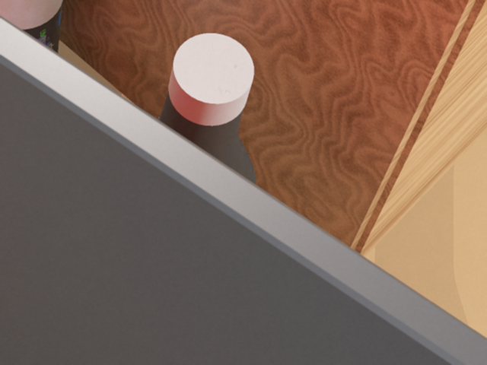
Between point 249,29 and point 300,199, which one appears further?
point 300,199

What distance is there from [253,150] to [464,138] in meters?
0.110

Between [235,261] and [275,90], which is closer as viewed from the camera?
[235,261]

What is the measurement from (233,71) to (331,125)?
0.136 m

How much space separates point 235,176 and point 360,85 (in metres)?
0.430

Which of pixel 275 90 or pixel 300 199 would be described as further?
pixel 300 199

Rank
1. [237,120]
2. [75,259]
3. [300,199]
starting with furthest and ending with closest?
[300,199] > [237,120] > [75,259]

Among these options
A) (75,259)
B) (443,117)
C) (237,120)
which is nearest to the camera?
(75,259)

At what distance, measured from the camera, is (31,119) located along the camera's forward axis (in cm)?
32.3

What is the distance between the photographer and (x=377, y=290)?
303 mm

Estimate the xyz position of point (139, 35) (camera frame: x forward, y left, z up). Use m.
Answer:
(0.842, 0.050, 0.071)

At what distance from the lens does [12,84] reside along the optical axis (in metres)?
0.317

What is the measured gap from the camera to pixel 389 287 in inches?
11.95

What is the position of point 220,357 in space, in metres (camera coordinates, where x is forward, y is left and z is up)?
(0.357, 0.005, -0.036)

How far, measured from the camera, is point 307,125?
788 millimetres

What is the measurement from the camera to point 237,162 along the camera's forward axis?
0.697 m

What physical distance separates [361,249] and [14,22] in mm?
200

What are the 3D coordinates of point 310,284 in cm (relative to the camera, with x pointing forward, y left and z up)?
(30.8, -1.2, -1.8)

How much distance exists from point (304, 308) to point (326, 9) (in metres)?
0.407

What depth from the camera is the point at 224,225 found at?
1.018 feet

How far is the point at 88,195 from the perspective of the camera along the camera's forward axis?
0.335 m

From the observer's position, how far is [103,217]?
0.338 m

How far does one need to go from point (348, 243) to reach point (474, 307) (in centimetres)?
8.2
